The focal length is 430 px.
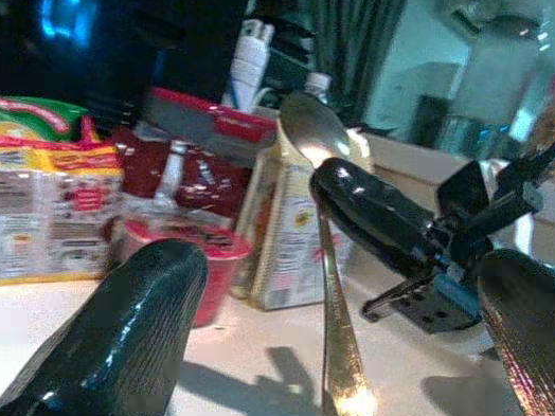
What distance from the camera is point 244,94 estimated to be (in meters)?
0.668

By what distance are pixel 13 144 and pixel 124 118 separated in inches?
6.67

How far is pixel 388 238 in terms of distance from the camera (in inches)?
8.26

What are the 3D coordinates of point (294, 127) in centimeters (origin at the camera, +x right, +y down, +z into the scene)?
(1.0, -4.5, 24.3)

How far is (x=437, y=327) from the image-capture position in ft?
0.695

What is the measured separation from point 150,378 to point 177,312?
1.5 centimetres

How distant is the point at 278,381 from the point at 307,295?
172 mm

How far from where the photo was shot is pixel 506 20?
55.0cm

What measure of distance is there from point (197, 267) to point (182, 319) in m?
0.013

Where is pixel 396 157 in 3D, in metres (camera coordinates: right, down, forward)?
(0.149, -0.063, 0.532)

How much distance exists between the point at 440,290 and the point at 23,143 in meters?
0.378

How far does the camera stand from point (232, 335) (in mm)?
416

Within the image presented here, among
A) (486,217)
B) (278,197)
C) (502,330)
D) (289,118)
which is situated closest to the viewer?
(502,330)

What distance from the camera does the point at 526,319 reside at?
0.080 meters

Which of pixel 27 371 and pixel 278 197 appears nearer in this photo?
pixel 27 371

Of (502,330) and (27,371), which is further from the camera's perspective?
(502,330)

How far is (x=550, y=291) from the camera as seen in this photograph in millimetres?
75

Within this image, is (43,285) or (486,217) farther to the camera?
(43,285)

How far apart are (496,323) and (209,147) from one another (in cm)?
48.4

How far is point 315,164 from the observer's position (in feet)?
0.765

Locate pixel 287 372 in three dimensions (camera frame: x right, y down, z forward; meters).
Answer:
(0.009, 0.146, 0.378)

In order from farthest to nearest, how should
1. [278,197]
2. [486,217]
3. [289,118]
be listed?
[278,197], [289,118], [486,217]

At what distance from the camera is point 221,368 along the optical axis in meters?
0.355
